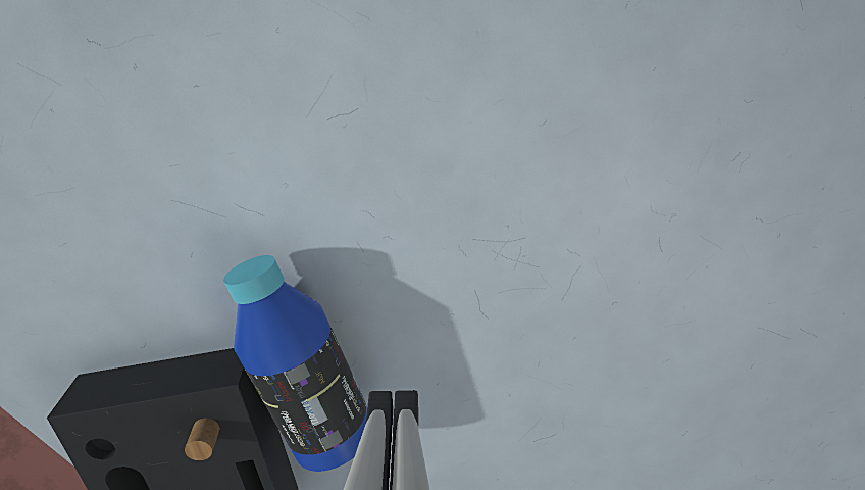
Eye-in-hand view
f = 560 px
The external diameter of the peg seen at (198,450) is 1.5 cm.
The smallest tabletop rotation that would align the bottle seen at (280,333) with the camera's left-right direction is 74 degrees.
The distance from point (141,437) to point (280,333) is 11.9 cm.
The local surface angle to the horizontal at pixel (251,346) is 38 degrees.
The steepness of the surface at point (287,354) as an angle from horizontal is 15 degrees.
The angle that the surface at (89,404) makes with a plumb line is 0 degrees.
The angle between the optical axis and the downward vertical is 26 degrees.
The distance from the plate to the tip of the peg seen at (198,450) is 1.9 cm.
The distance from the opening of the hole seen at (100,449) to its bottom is 0.8 cm.
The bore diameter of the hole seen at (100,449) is 1.7 cm.
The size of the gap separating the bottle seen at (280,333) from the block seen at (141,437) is 0.6 cm.
